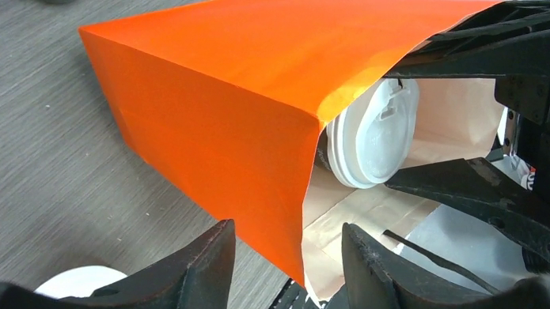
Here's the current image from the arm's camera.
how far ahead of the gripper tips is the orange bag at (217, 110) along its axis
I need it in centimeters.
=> 5.4cm.
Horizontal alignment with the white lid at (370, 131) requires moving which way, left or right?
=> Right.
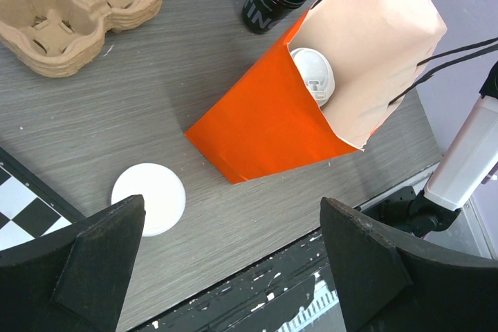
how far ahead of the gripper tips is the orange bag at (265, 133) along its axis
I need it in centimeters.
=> 15.0cm.
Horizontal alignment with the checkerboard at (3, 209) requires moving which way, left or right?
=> Left.
